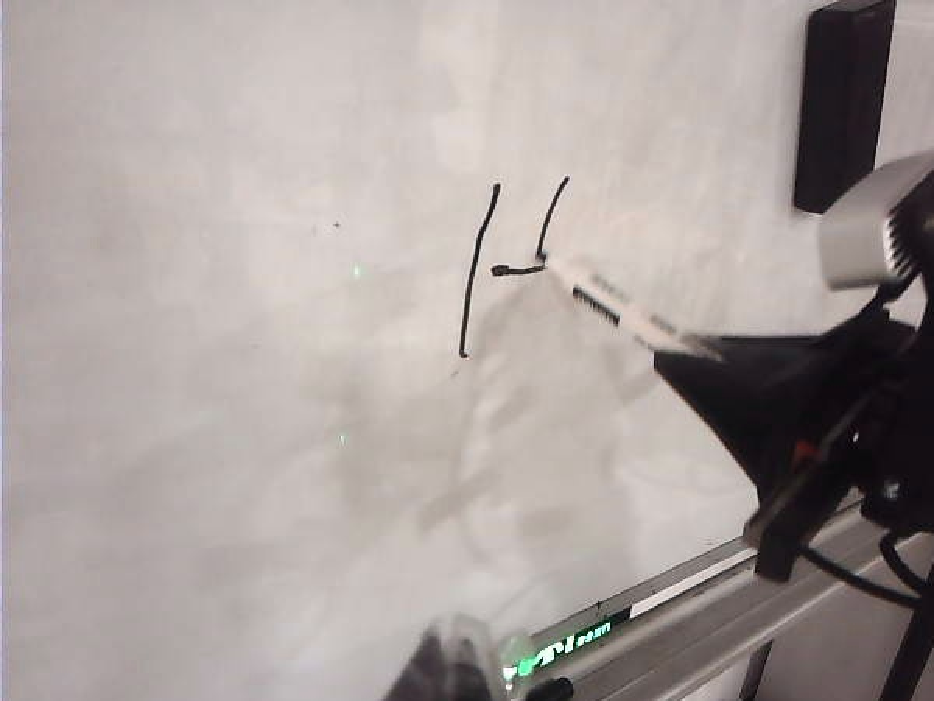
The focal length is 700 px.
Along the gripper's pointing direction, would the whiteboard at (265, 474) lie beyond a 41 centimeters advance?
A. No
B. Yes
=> A.
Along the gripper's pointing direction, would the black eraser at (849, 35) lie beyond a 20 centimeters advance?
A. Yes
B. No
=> A.
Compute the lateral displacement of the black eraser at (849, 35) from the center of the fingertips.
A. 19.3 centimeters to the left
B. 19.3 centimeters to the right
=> B.
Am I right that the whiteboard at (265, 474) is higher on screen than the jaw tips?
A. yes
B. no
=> A.
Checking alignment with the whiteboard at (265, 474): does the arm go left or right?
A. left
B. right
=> A.
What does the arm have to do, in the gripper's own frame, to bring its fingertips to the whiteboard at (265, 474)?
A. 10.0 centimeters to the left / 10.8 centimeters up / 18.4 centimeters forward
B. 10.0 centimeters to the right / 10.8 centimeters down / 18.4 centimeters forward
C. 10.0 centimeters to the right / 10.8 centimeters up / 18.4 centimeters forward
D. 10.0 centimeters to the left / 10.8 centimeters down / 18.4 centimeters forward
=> D.
